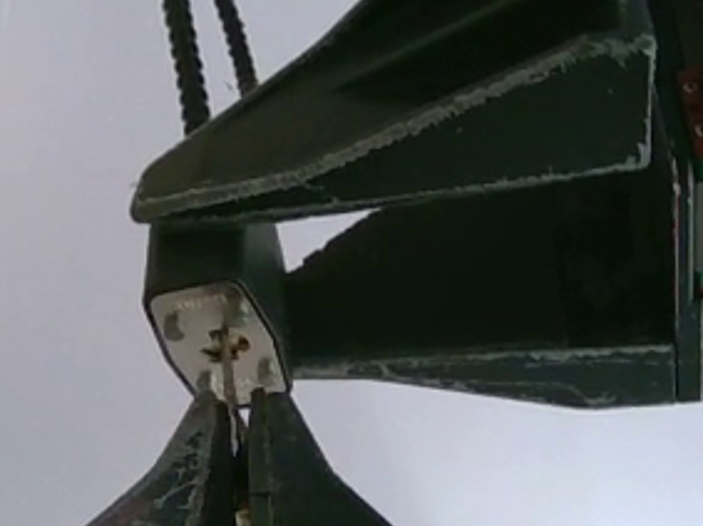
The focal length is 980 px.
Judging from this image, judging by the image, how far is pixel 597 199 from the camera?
18.6 centimetres

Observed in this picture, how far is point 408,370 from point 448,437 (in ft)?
2.199

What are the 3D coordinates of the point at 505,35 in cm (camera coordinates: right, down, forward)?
(2.3, -3.4, 14.7)

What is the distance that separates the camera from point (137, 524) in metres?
0.089

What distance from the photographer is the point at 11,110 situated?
2.225 ft

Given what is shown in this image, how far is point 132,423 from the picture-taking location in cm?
73.9

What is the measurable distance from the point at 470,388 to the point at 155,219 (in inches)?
2.57

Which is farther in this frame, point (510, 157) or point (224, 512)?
point (510, 157)

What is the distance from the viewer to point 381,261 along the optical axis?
0.609 ft

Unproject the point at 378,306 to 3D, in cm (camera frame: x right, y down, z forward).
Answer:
(0.5, 0.8, 18.0)

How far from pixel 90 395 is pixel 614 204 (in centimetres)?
60.5

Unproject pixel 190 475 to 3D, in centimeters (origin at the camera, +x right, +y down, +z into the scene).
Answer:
(-1.7, 2.3, 10.2)

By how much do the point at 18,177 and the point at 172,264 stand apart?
0.579m

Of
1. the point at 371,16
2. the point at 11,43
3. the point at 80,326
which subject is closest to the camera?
the point at 371,16

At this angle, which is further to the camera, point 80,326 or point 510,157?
point 80,326

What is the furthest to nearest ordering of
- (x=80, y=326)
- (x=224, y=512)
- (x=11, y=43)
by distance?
1. (x=80, y=326)
2. (x=11, y=43)
3. (x=224, y=512)

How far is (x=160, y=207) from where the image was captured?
0.499ft

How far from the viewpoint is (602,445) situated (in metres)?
0.875

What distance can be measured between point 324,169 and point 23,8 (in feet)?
1.965

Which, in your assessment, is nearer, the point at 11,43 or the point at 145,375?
the point at 11,43

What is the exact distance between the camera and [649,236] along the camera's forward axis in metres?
0.175

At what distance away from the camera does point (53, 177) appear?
27.32 inches

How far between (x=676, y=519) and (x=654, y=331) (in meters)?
0.815
